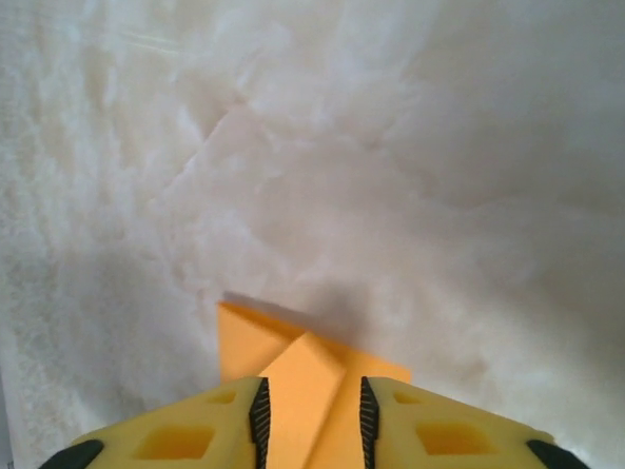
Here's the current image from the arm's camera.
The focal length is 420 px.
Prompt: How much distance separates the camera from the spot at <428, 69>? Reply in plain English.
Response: The spot at <428, 69> has a depth from the camera of 114 mm.

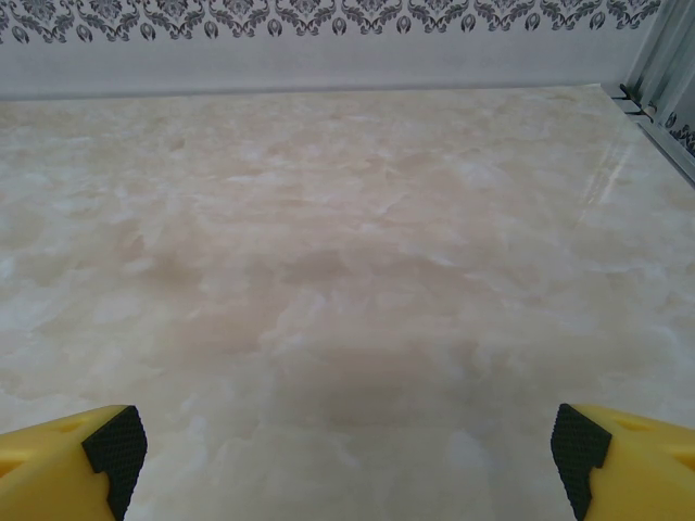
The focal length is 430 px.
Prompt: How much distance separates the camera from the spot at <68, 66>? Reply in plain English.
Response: The spot at <68, 66> has a depth from the camera of 413 mm.

